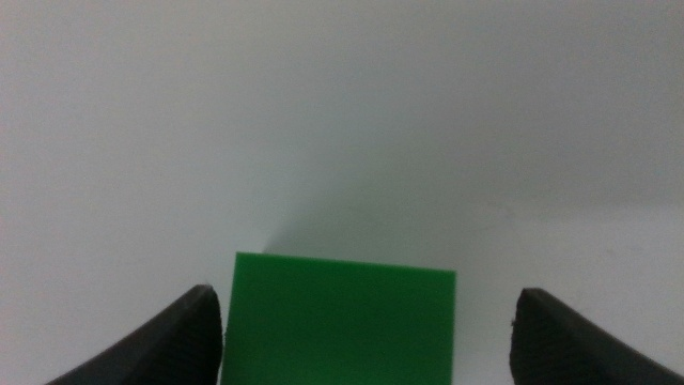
Say how far the tool tip is from the green cube near (342, 322).

0.014 m

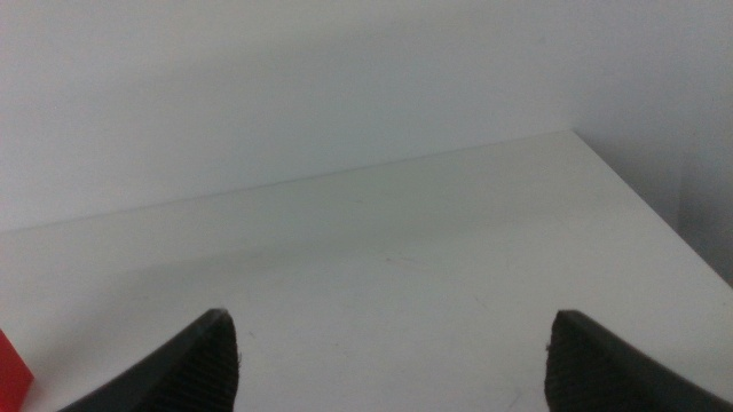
Say how far the tool tip is from the red cube near (12, 369).
(A) 0.391 m (B) 0.245 m (C) 0.624 m

(A) 0.391 m

